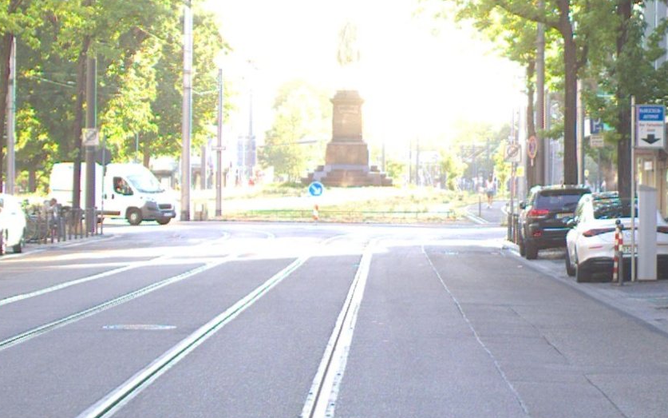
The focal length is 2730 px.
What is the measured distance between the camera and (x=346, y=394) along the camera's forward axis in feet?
66.7

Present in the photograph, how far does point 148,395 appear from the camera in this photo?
19.7m

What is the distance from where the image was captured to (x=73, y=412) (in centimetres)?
1801

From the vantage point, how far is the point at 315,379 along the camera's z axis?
21.3 m
